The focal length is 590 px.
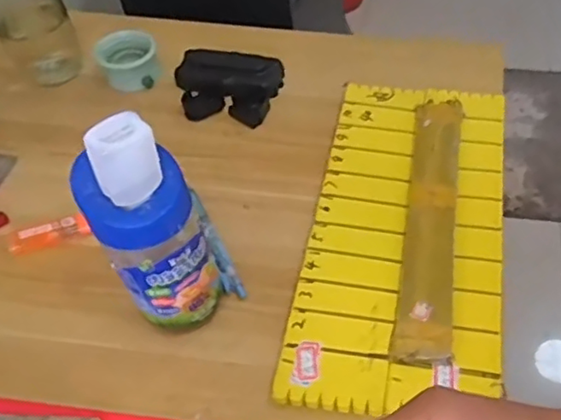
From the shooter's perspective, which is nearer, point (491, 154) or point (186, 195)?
point (186, 195)

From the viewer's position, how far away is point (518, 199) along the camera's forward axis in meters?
1.458

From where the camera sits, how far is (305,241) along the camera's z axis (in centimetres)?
51.2

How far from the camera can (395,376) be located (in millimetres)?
412

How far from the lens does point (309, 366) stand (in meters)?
0.425

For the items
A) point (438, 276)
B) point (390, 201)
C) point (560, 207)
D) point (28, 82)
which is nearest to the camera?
point (438, 276)

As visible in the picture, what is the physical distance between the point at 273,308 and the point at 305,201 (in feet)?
0.381

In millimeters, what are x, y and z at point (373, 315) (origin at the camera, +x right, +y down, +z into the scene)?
(74, 83, 449)

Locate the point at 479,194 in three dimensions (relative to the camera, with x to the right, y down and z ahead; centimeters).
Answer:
(18.0, -1.4, 51.1)

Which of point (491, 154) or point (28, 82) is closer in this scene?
point (491, 154)

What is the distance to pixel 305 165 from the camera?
1.894 feet

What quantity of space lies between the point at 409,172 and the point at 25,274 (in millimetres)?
342

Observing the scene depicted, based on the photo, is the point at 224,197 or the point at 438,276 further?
the point at 224,197

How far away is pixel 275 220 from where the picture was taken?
21.07 inches

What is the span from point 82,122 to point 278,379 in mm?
362

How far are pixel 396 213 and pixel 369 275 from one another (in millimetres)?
70

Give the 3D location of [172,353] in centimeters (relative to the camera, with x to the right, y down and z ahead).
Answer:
(-7.9, 11.2, 46.5)

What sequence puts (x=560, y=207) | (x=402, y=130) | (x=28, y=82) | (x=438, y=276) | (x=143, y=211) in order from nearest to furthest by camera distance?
(x=143, y=211), (x=438, y=276), (x=402, y=130), (x=28, y=82), (x=560, y=207)

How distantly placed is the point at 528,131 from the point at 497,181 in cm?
118.5

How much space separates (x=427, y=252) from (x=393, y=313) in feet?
0.209

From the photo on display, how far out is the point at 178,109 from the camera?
2.107 ft

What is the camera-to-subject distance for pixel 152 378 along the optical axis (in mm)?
453

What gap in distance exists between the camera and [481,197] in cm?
50.8
